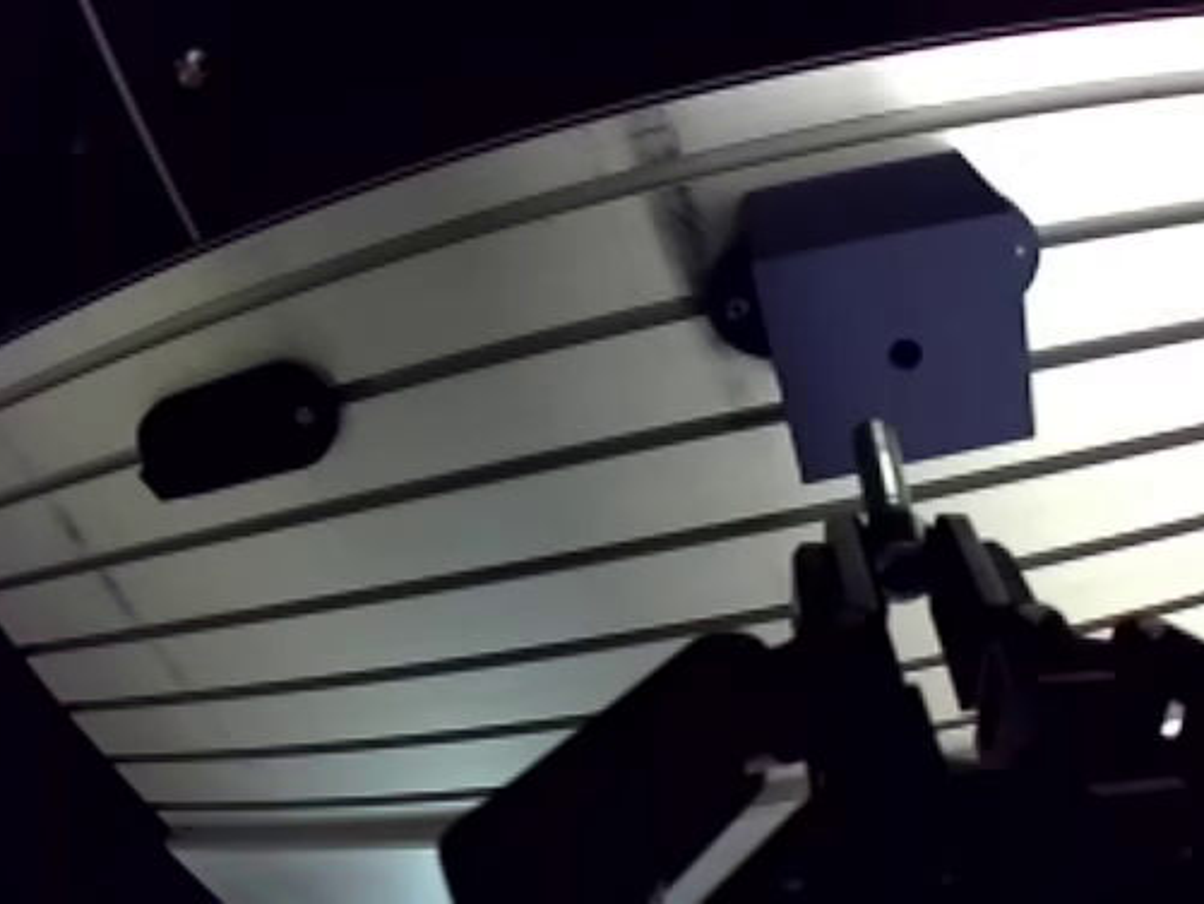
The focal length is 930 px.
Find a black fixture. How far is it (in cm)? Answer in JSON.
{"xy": [241, 426], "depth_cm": 33.7}
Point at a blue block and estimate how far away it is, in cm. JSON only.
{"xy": [895, 313], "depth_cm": 25.3}
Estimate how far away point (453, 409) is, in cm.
35.0
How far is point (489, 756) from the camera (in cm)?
46.4
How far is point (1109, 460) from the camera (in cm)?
36.7
